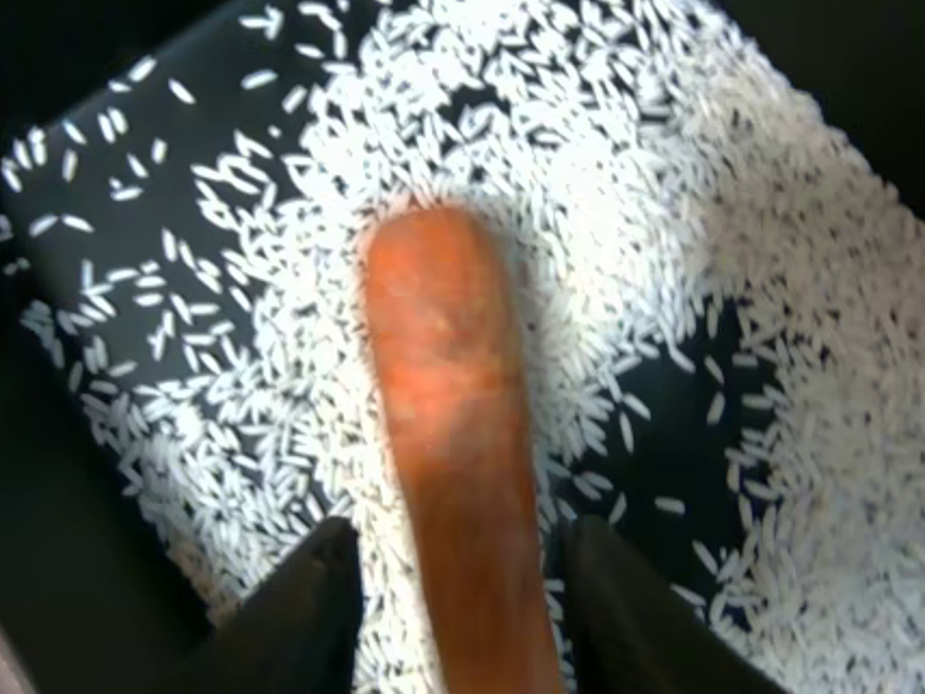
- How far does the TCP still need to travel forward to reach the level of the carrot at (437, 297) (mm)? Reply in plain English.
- Along the tool axis, the carrot at (437, 297) sits beyond the tool tip by 41 mm.
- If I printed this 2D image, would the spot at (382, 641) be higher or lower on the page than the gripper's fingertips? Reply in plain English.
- The spot at (382, 641) is lower in the 2D image.
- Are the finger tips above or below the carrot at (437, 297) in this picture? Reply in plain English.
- In the picture, the finger tips are below the carrot at (437, 297).
